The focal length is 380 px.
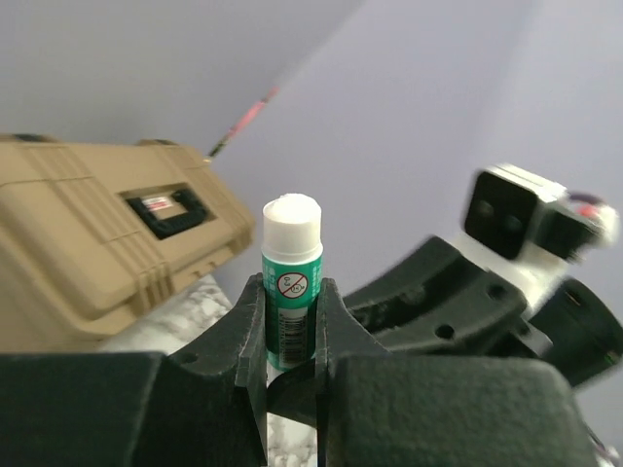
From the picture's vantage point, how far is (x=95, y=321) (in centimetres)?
36.1

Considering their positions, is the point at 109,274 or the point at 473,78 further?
the point at 473,78

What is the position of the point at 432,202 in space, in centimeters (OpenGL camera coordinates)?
(23.4, 7.0, -75.8)

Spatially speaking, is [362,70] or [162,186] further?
[362,70]

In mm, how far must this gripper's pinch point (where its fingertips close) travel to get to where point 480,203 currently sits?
121

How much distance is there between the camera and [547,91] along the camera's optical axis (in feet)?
2.200

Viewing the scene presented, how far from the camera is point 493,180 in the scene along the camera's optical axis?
0.658ft

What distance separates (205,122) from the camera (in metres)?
0.821

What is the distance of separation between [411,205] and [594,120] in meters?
0.341

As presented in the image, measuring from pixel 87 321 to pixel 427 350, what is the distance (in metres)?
0.327

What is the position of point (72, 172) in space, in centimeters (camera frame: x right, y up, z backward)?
(-27.2, 7.4, -42.4)

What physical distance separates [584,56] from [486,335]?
2.334 feet

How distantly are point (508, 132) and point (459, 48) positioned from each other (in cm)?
18.6

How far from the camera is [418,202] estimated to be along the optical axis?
0.768 metres

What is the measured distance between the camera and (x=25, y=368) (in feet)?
0.106

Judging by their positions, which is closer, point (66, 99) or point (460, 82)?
point (66, 99)

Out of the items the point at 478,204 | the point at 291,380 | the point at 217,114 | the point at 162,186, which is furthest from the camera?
the point at 217,114

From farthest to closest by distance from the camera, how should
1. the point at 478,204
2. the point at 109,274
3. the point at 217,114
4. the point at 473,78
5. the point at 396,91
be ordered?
the point at 217,114
the point at 396,91
the point at 473,78
the point at 109,274
the point at 478,204

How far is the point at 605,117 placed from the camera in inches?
25.29

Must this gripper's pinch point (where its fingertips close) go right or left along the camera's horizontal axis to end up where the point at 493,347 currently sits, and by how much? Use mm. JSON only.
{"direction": "right", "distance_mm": 89}

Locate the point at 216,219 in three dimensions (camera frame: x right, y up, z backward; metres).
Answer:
(-0.159, 0.030, -0.618)

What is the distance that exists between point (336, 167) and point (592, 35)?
500mm

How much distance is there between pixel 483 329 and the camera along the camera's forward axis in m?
0.163

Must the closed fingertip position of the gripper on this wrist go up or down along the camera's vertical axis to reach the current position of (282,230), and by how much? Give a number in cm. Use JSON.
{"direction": "up", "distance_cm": 2.1}

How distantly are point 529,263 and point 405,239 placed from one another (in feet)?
1.933

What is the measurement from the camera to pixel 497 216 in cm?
20.2

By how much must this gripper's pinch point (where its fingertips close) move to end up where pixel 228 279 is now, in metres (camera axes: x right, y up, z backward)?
(-0.204, -0.082, -0.780)
